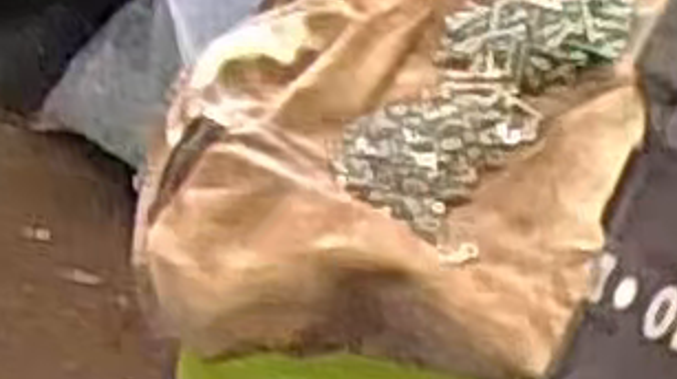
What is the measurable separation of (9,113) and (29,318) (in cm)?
15.2

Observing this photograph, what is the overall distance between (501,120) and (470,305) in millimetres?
104

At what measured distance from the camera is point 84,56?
1.00m

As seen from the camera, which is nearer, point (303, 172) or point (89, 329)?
point (303, 172)

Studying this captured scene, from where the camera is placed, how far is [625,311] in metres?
0.17

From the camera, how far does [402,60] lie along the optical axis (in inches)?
27.69

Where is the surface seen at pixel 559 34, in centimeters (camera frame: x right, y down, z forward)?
(9.5, -6.7, 71.8)

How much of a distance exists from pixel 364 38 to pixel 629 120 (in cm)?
11.7

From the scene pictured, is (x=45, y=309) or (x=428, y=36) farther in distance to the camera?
(x=45, y=309)

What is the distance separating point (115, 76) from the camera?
978mm

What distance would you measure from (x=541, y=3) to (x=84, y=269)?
1.156ft

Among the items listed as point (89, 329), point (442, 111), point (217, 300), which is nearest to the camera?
point (217, 300)

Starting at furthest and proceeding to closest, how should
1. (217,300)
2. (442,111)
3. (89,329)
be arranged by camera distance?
(89,329) > (442,111) > (217,300)

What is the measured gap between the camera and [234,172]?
0.63 meters

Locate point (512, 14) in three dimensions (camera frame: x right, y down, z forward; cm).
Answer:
(7.6, -7.7, 72.4)

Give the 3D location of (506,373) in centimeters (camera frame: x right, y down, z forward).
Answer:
(6.1, 6.8, 61.7)

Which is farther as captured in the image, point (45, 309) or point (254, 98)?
point (45, 309)

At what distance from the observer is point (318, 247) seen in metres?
0.61

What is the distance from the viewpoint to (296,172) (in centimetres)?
64.5

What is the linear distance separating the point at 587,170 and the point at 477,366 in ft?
0.35

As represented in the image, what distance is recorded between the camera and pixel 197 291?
2.021ft

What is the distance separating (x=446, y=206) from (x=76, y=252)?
0.36m

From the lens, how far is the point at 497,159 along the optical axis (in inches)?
26.72
